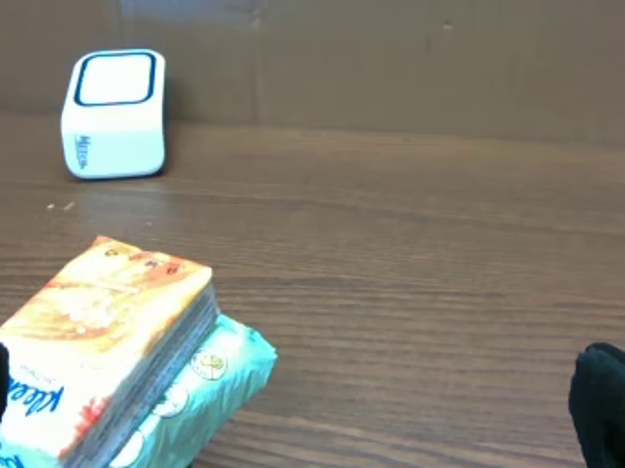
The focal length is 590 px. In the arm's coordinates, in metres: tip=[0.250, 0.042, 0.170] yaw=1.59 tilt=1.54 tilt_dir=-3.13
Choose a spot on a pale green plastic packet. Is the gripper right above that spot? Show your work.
Pale green plastic packet: at (221, 377)
Spot straight below the gripper: below the picture
Gap right in the picture ≈ -0.025 m
Gap up in the picture ≈ 0.073 m
Picture right, in the arm's axes = (cos(yaw), sin(yaw)) = (cos(1.59), sin(1.59)) = (-0.019, 1.000)
Picture up, in the arm's axes = (-sin(yaw), cos(yaw)) = (-1.000, -0.019)
Move = gap right × picture right + gap up × picture up = -0.025 × (-0.019, 1.000) + 0.073 × (-1.000, -0.019) = (-0.073, -0.026) m
New position = tip + move = (0.250, 0.042) + (-0.073, -0.026) = (0.177, 0.016) m
Length of the move = √((-0.073)² + (-0.026)²) = 0.077 m
Lined up (within 0.02 m)? 0.077 ≥ 0.02, so no
